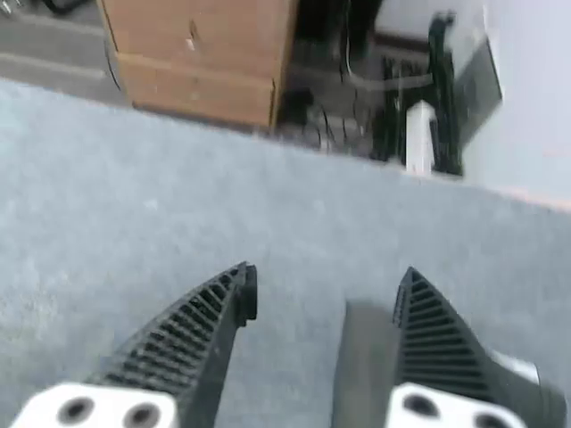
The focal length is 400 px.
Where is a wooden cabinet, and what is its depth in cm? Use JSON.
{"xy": [205, 54], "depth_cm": 115.1}
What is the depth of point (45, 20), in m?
1.647
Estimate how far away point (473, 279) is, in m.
0.394
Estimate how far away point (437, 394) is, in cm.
7.4
